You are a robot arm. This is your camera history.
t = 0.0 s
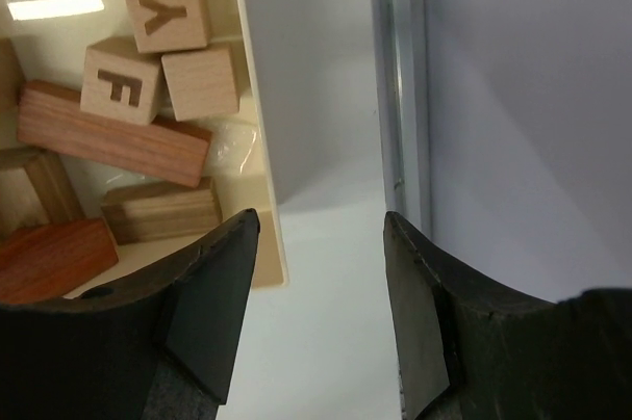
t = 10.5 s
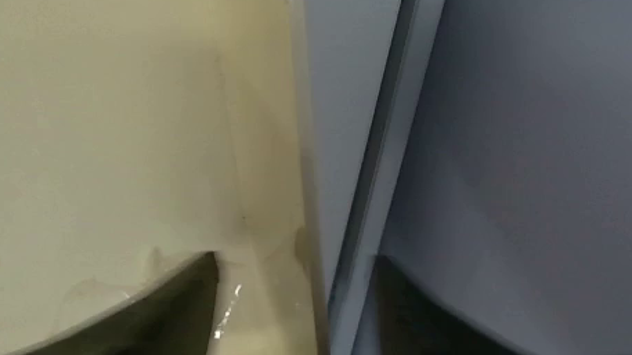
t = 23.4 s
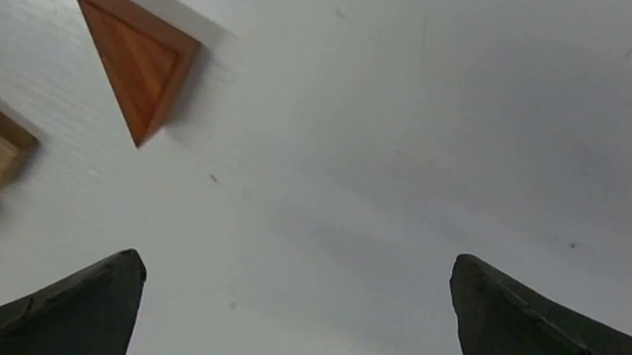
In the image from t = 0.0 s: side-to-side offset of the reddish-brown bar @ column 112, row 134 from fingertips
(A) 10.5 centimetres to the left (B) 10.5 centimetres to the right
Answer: A
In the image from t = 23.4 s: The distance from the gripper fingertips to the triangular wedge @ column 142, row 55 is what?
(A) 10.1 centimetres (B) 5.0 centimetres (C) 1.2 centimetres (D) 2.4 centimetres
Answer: A
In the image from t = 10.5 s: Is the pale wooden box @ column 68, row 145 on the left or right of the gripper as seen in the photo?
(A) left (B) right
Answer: A
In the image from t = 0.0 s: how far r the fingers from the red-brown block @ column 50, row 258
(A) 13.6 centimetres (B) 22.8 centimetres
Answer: A
